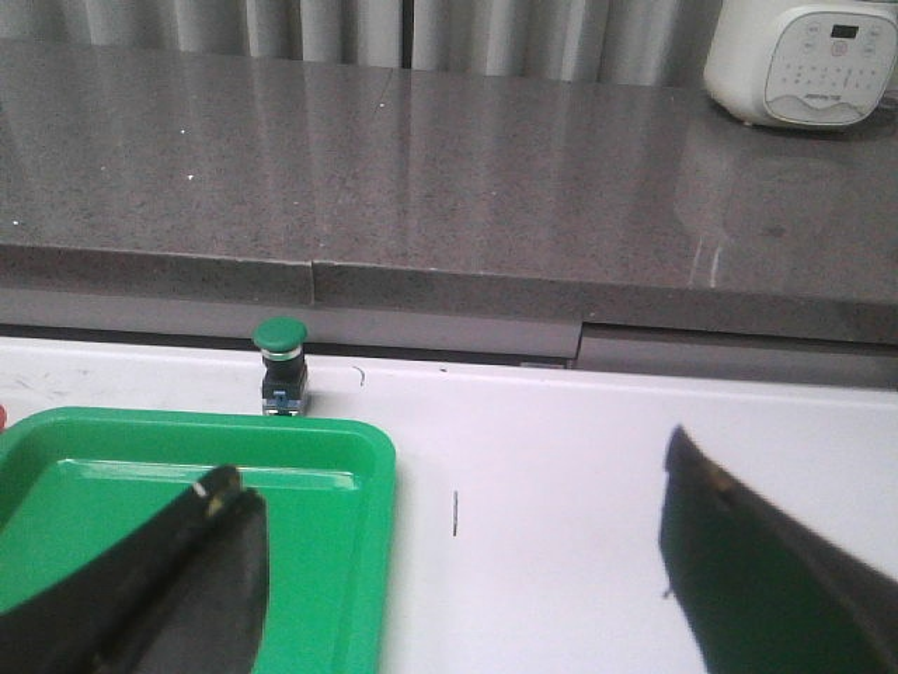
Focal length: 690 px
Operator: Give the distance from the end effector fingertips to the green tray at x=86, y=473. Answer in inches.
Robot: About 17.4 in from the green tray.
